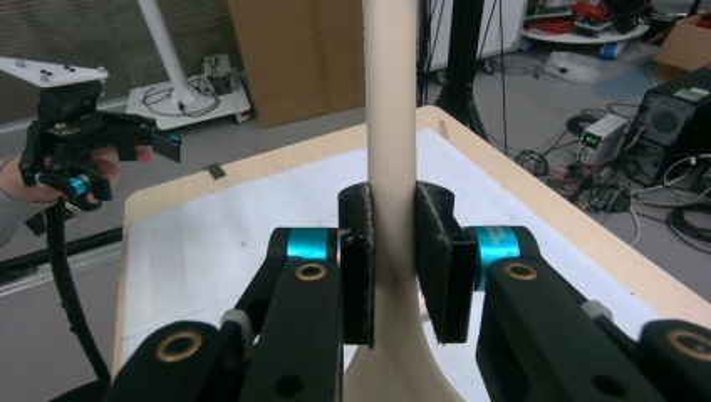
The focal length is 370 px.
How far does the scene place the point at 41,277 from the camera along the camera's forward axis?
1.292 metres

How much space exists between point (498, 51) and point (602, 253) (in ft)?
7.223

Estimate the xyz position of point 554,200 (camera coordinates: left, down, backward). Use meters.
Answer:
(-0.280, 0.000, -0.510)

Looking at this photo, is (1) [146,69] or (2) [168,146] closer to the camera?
(2) [168,146]

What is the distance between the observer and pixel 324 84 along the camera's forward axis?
1.934 m

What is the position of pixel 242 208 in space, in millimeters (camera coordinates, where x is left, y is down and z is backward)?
(163, 12, -526)

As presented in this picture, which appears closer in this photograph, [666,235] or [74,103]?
[74,103]

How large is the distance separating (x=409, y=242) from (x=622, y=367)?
0.196 ft

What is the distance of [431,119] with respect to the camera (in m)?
0.703

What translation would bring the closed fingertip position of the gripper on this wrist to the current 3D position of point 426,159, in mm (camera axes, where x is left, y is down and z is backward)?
(-105, -71, -468)

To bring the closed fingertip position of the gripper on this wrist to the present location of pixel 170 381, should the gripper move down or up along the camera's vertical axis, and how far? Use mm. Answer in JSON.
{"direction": "down", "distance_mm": 16}

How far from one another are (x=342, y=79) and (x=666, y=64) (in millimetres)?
1842

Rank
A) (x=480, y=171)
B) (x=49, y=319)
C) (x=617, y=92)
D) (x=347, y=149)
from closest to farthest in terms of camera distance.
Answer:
(x=480, y=171), (x=347, y=149), (x=49, y=319), (x=617, y=92)

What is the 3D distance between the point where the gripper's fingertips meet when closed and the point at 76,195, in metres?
0.328

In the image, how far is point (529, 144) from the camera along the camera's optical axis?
172.9 cm

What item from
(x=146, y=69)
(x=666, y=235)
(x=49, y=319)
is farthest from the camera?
(x=146, y=69)

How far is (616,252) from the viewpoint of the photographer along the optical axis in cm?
43.4

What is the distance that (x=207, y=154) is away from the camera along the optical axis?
5.958 feet

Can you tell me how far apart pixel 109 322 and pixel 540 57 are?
2.785m

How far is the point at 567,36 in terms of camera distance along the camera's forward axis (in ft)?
7.744

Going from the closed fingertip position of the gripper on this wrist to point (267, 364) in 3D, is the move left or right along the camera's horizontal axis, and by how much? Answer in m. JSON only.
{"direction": "left", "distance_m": 0.020}

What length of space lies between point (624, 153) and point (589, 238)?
1305mm

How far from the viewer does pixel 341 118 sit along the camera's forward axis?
1.993m

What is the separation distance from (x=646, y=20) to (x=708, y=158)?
68.68 inches

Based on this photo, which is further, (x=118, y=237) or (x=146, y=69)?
(x=146, y=69)

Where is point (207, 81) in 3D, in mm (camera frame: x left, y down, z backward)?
(912, -735, -2238)

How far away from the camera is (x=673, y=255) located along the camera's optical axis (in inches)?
46.85
